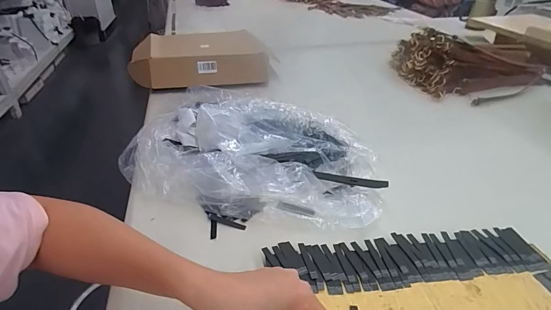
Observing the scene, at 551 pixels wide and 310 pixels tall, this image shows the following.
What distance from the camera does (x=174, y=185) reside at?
1.792 ft

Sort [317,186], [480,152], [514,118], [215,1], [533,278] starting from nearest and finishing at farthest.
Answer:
[533,278] → [317,186] → [480,152] → [514,118] → [215,1]

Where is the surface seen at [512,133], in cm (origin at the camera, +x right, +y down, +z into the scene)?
(53.0, -4.8, 80.1)

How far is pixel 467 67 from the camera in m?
0.995

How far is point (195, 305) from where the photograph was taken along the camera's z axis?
0.296m

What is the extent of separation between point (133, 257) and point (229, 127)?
13.50 inches

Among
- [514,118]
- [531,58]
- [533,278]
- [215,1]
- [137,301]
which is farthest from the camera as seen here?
[215,1]

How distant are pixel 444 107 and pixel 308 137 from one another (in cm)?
45.4

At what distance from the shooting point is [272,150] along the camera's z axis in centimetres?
60.8

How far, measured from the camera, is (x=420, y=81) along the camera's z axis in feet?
3.297

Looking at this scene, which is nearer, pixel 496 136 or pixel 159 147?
pixel 159 147

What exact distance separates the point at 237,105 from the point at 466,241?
48.7cm

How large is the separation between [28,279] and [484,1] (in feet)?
7.072

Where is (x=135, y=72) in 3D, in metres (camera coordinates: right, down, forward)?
(-0.387, -0.227, 0.919)

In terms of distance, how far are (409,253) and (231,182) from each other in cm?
27.0

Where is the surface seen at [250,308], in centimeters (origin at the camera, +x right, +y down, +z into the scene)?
(-2.3, 13.4, 29.2)

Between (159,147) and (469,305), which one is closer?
(469,305)

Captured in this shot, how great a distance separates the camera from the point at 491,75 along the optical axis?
1012 mm

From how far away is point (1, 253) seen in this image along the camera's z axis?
0.919 feet

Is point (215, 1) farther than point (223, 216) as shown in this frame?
Yes

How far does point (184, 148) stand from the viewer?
0.638 metres

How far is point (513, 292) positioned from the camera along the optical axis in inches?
16.76

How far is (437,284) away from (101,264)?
1.276 ft
